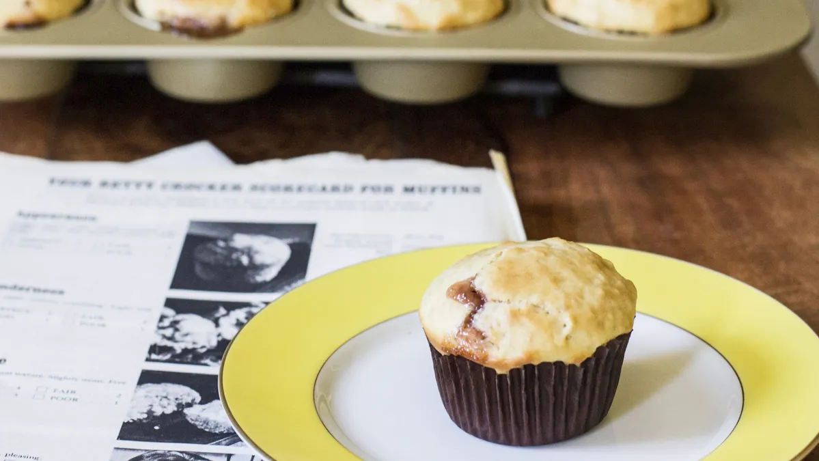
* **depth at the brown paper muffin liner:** 429 mm
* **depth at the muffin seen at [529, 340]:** 419 mm
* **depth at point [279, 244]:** 546 mm
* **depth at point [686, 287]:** 476 mm
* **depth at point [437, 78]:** 627 mm
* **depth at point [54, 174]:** 593 mm
